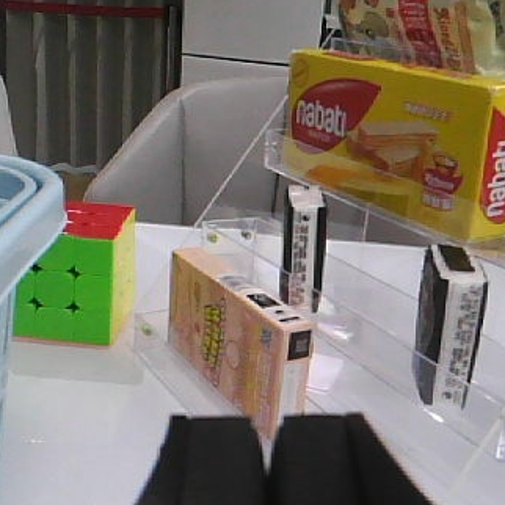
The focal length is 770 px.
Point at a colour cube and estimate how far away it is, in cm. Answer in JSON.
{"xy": [76, 297], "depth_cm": 59.1}
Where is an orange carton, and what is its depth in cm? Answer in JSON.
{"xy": [421, 141], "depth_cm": 46.3}
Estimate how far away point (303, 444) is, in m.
0.10
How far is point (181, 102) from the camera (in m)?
1.07
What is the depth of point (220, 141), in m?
1.06
